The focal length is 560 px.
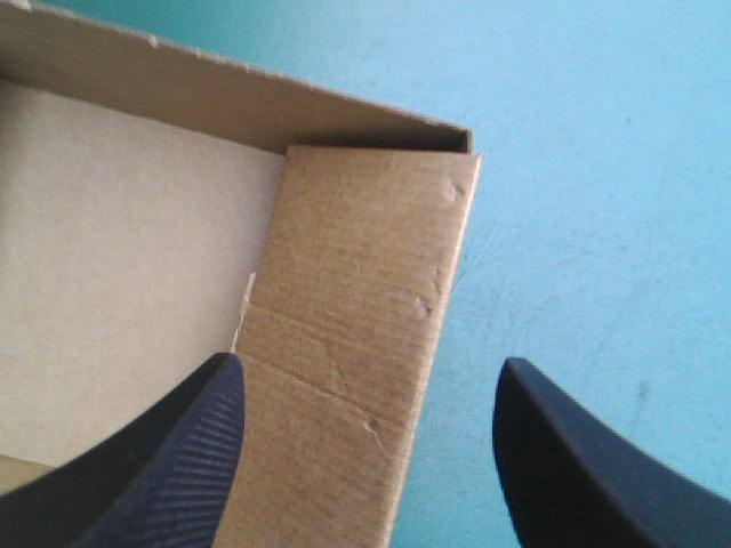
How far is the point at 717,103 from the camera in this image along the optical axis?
31.7 centimetres

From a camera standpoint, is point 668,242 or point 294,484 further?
point 668,242

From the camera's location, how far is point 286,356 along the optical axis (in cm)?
23.1

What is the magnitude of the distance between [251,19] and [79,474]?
26.6 centimetres

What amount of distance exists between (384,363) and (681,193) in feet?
0.698

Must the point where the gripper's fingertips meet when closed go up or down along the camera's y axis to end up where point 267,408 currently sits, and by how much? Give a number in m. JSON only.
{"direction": "down", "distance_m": 0.033}

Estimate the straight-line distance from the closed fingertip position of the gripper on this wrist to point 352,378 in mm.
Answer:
89

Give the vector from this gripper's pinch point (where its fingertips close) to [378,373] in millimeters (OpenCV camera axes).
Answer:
(4, 13, 80)

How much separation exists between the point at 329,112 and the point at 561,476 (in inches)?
6.23

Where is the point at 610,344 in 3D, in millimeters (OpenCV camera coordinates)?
(132, 52, 305)

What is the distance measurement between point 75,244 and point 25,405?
0.080 metres

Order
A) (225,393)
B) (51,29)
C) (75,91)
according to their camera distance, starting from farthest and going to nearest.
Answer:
(75,91) > (51,29) > (225,393)

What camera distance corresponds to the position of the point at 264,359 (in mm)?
238

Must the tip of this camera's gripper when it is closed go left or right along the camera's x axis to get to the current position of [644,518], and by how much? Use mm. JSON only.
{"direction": "right", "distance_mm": 31}

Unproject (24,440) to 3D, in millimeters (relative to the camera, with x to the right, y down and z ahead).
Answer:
(-162, 92, 271)

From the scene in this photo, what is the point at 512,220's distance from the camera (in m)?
0.304

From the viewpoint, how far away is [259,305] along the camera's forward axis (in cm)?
24.7

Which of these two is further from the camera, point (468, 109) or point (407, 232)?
point (468, 109)

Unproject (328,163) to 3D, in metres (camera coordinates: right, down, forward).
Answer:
(-0.015, -0.036, 0.240)

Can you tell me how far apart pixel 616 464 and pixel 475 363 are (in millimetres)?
221

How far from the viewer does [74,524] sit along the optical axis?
0.061m

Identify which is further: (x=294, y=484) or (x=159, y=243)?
(x=159, y=243)

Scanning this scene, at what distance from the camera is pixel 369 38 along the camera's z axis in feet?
0.981

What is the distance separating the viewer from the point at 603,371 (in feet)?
0.997

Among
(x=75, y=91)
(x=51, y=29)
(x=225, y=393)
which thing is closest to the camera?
(x=225, y=393)

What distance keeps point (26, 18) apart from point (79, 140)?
0.287 ft

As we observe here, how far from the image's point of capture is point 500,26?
307 mm
